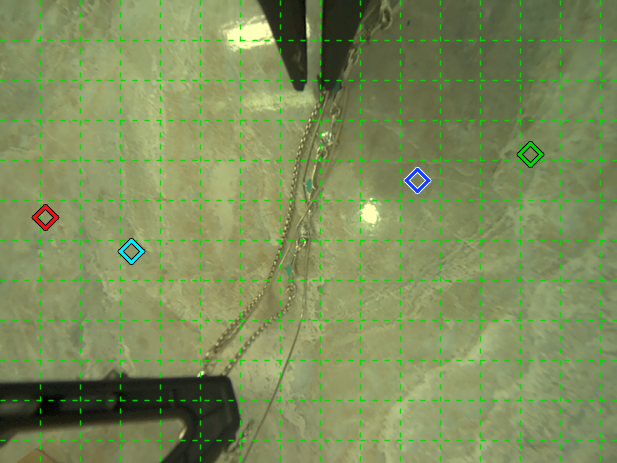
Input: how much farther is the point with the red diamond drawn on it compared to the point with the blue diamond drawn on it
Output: 6.7 cm.
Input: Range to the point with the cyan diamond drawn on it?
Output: 14.8 cm.
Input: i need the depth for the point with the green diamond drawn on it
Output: 8.7 cm.
